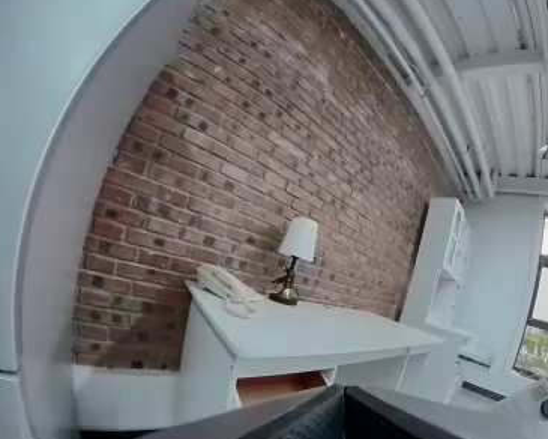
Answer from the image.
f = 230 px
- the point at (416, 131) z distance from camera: 174 cm.
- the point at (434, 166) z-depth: 196 cm.
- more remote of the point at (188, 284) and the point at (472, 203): The point at (472, 203).
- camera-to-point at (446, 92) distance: 145 cm.
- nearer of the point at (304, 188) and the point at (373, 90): The point at (304, 188).
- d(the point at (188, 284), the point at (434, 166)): 236 cm.
